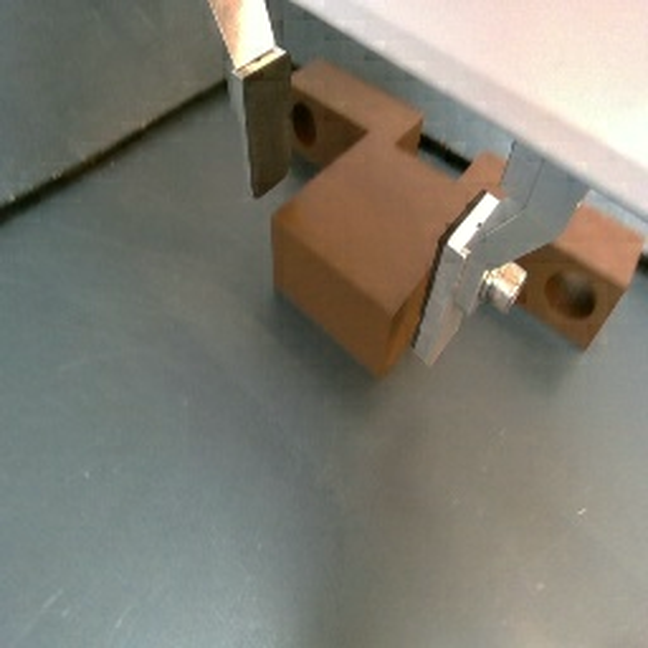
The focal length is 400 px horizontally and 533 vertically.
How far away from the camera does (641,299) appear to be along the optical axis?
189 millimetres

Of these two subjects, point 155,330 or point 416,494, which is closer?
point 416,494

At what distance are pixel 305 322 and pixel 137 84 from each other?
0.517ft

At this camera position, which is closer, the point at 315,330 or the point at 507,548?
the point at 507,548

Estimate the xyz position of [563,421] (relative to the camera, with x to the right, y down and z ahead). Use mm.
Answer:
(96, 28, 153)

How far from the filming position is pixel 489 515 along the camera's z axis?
13.4 centimetres

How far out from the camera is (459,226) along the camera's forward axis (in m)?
0.112

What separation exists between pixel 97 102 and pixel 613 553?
0.281 m

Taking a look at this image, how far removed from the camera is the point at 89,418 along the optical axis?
0.145m

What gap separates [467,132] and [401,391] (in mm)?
138

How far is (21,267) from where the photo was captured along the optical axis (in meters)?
0.182

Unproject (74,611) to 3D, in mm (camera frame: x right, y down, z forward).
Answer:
(-71, 62, 114)

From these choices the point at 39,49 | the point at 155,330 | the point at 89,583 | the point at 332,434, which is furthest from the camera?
the point at 39,49

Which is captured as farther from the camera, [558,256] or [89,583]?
[558,256]

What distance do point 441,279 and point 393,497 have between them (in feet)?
0.192

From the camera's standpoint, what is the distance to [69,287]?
0.177 m

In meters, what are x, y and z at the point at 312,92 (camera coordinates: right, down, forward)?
(-0.002, -0.095, 0.214)

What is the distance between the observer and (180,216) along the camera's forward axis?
0.205m

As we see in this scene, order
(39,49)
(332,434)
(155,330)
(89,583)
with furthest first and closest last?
1. (39,49)
2. (155,330)
3. (332,434)
4. (89,583)

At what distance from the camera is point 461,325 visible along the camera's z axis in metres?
0.176

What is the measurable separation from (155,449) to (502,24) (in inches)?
5.34

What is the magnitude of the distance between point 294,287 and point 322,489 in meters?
0.065

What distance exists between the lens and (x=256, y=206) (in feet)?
0.693
